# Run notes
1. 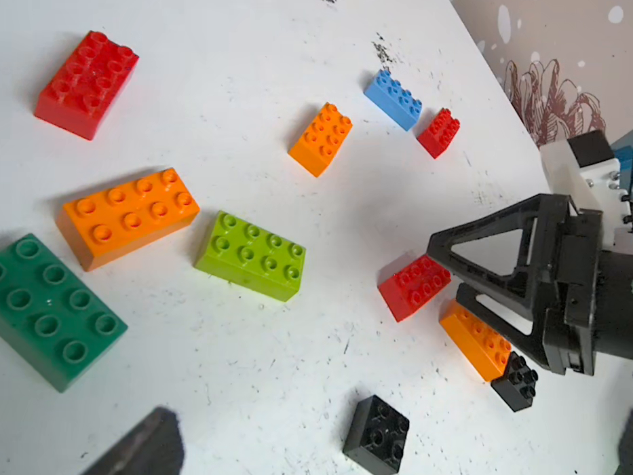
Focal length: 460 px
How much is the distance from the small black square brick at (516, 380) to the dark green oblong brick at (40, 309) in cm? around 33.4 cm
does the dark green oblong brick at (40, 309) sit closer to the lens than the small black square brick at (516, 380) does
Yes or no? yes
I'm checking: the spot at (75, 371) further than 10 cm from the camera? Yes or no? yes
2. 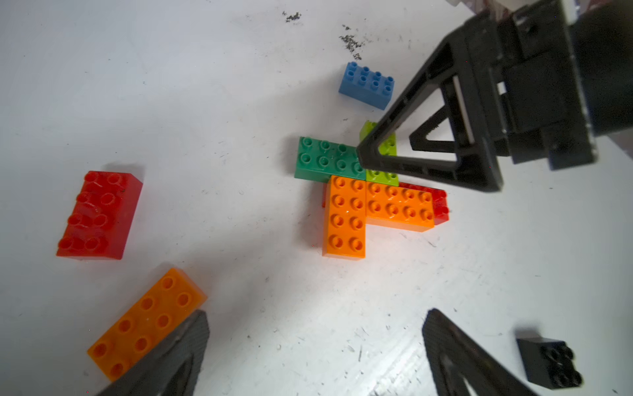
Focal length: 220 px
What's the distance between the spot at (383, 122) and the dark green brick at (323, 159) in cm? around 7.2 cm
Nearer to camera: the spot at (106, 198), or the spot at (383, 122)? the spot at (383, 122)
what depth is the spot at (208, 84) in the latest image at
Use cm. around 25.3 cm
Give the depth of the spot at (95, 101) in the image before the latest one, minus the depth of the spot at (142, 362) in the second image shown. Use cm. 22.7 cm
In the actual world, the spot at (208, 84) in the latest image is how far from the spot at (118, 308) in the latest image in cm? around 21.7 cm
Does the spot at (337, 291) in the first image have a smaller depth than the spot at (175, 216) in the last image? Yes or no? no
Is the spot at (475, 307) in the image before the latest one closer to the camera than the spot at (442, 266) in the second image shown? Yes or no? no
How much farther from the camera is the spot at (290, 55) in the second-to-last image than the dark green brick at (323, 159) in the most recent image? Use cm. 24.9 cm
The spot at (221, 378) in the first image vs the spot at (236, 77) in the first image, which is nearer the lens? the spot at (221, 378) in the first image
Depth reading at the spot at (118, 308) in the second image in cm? around 16.6 cm
